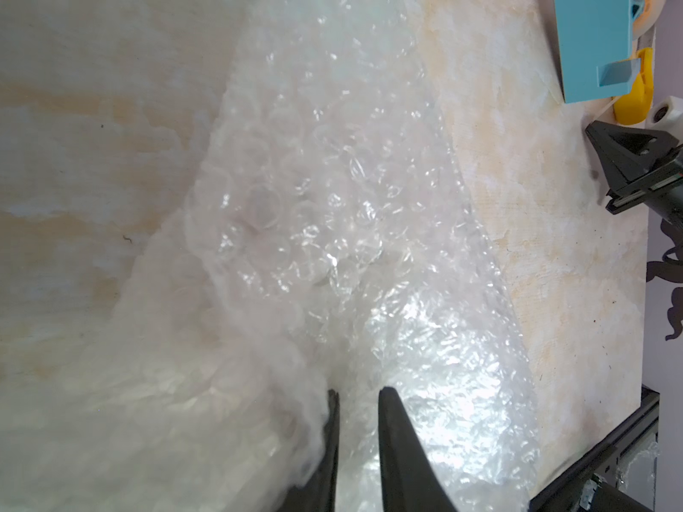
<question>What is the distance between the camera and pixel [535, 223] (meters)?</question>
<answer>It's 0.303 meters away.</answer>
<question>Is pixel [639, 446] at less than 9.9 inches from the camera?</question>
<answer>no</answer>
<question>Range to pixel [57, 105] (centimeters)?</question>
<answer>About 12.3 centimeters.</answer>
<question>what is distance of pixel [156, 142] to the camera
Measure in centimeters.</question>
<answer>Around 14.0 centimeters.</answer>
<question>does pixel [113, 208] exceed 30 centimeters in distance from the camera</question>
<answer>no</answer>
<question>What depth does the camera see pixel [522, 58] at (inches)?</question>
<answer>Pixel [522, 58] sits about 10.9 inches away.</answer>
